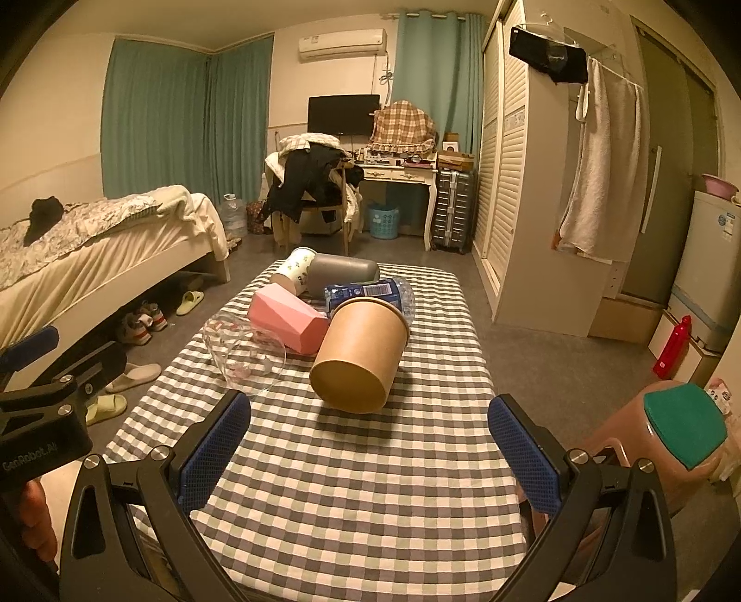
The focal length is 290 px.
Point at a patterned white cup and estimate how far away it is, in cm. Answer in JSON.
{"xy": [294, 271], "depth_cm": 43.4}
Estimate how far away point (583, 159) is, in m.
0.872
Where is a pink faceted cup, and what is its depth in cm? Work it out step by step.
Pixel: (287, 322)
Edges: (275, 339), (300, 299)
Size in the image = sqrt((300 - 275)^2 + (339 - 299)^2) = 47 px
Physical size ≈ 5.6 cm
Distance = focal length * physical size / size in the image = 290 * 5.6 / 47 = 34.6 cm
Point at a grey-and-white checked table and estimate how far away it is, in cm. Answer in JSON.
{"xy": [352, 500], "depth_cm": 18.5}
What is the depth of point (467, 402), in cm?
27.7
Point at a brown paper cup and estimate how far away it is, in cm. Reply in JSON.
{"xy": [359, 354], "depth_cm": 23.8}
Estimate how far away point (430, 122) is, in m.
2.173
